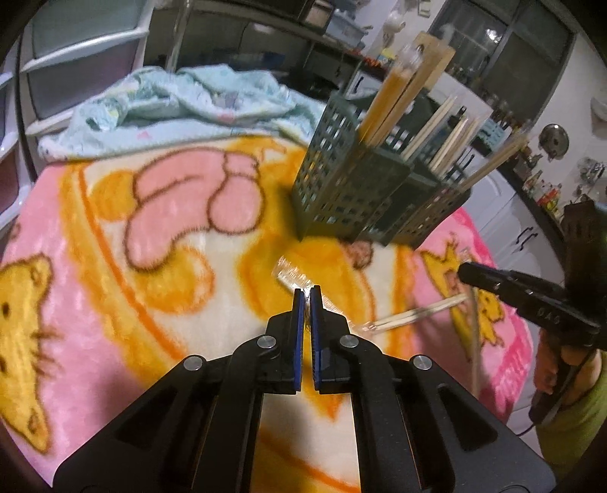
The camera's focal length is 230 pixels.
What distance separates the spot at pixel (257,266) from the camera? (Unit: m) About 0.183 m.
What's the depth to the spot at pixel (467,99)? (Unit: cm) About 122.0 cm.
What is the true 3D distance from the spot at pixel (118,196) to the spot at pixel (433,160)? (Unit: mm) About 351 mm.
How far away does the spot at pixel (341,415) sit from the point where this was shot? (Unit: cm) About 13.0 cm.
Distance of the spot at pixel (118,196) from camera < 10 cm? No.
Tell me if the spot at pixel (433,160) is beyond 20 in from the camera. No.
